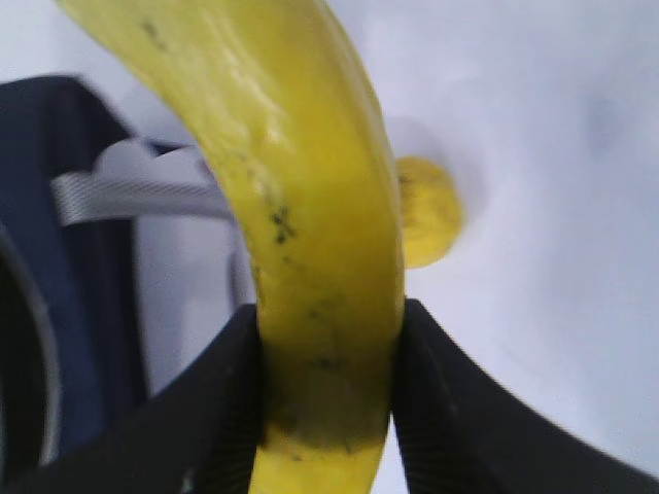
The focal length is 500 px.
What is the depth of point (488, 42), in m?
0.33
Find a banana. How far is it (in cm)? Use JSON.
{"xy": [309, 225], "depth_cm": 8.3}
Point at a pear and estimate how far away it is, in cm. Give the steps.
Location: (428, 211)
Edge pixels: (428, 160), (436, 261)
Size in the image = √((436 - 428)² + (261 - 160)²) = 101 px
Physical size ≈ 6.1 cm
Depth = focal length × physical size / size in the image = 500 × 6.1 / 101 = 30.2 cm
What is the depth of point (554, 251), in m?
0.31
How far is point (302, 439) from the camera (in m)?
0.10
